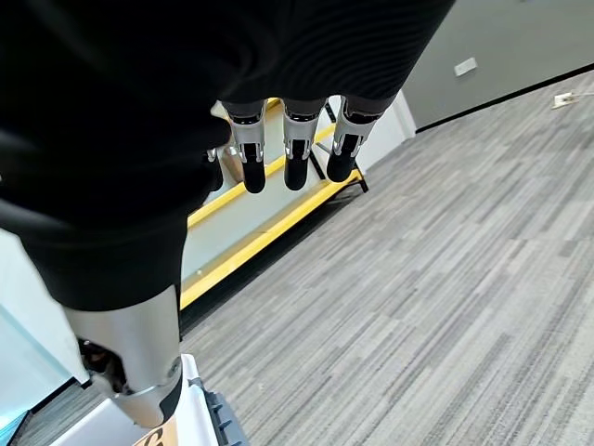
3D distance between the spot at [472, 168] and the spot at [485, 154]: 11.4 cm
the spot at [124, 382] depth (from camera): 6.8 cm
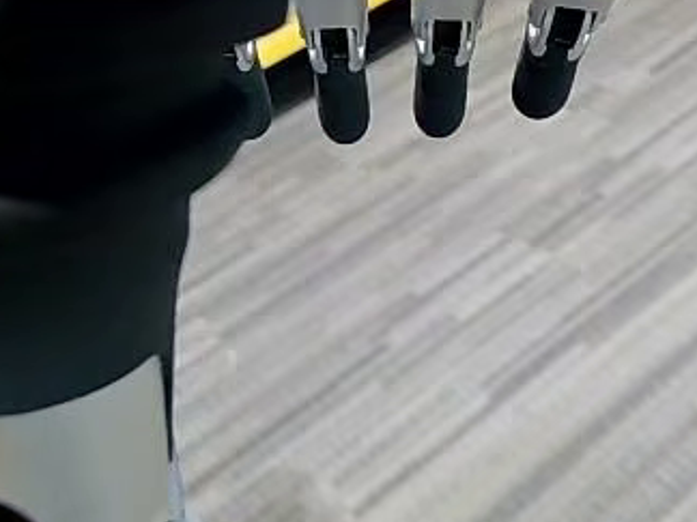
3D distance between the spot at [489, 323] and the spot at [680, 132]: 43.8 cm
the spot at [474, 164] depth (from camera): 117.3 cm
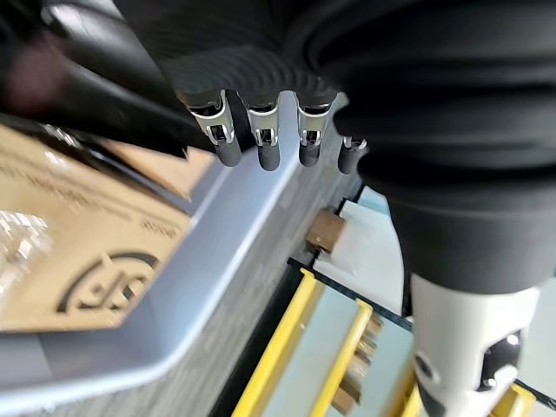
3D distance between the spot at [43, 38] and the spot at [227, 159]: 16.9 cm
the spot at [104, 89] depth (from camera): 23.4 cm
